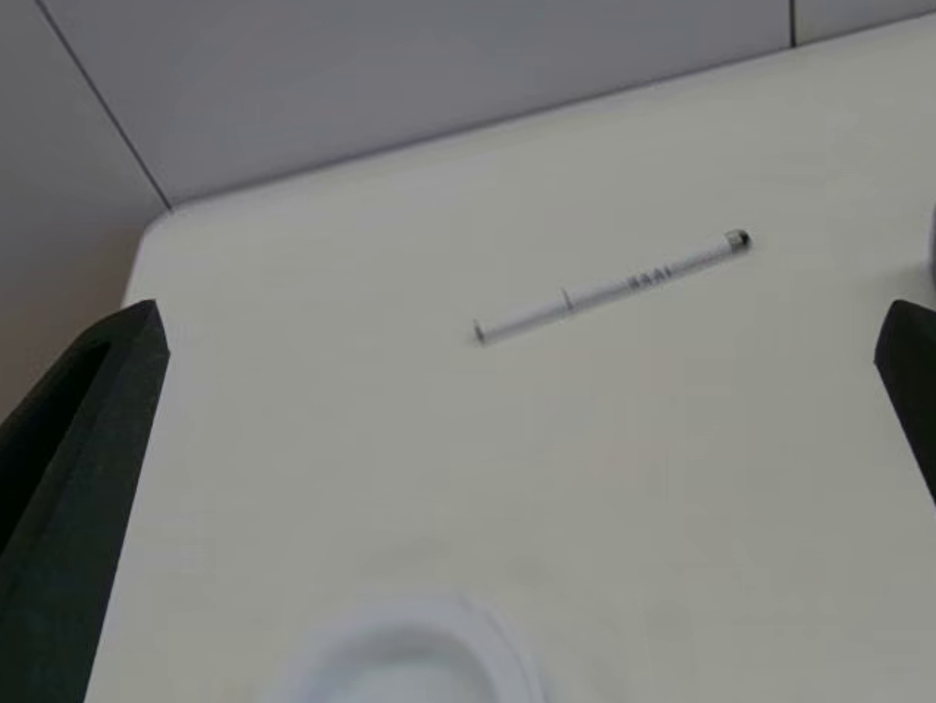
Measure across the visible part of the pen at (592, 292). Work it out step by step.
Real size ≈ 14.1 cm
Edges: (474, 334), (750, 238)
Apparent size = √((750 − 474)² + (334 − 238)²) = 292 px
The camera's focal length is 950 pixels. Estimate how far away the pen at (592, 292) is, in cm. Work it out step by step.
Depth = focal length × real size ÷ apparent size = 950 × 14.1 ÷ 292 = 45.9 cm
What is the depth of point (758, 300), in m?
0.432
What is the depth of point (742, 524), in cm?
36.2
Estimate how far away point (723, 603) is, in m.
0.344
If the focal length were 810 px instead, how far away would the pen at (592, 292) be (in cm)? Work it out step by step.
Depth = focal length × real size ÷ apparent size = 810 × 14.1 ÷ 292 = 39.1 cm
